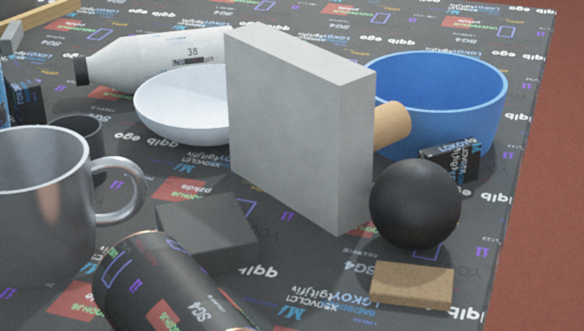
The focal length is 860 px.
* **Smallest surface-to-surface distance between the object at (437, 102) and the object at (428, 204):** 7.5 centimeters
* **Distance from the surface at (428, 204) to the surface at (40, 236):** 26.8 centimeters
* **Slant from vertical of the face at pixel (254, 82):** 0 deg
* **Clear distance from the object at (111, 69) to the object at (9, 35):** 13.7 centimeters
